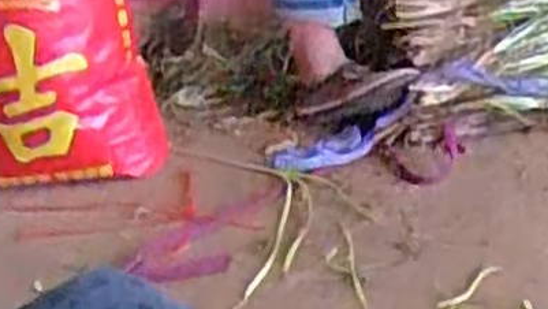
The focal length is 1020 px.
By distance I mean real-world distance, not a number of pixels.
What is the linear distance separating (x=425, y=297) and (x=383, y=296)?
0.050 meters

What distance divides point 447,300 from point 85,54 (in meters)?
0.643

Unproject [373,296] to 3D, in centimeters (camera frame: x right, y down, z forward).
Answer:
(11.5, 16.3, 117.4)

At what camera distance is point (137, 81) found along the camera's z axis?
152.5 centimetres

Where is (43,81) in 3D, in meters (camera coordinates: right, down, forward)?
(-0.319, -0.102, 1.449)

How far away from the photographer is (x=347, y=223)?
4.374 ft

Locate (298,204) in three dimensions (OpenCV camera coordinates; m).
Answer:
(0.033, 0.067, 1.383)

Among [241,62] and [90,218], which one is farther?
[241,62]

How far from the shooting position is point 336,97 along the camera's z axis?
1614 millimetres

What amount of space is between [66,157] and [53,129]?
0.044 m

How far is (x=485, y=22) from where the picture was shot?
5.063 feet

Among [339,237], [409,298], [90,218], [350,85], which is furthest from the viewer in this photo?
[350,85]

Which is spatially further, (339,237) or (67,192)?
(67,192)

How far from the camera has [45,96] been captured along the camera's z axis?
144.9 centimetres

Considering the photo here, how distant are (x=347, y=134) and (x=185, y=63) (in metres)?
0.346

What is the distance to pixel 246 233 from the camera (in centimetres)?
132.0

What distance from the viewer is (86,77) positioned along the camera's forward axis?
57.87 inches

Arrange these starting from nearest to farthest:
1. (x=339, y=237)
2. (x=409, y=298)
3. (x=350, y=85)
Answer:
1. (x=409, y=298)
2. (x=339, y=237)
3. (x=350, y=85)

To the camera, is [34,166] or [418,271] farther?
[34,166]

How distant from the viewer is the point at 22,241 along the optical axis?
143.8 cm

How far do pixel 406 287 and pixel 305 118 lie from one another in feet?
1.777

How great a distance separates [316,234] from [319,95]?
1.329ft

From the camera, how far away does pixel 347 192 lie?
55.37 inches
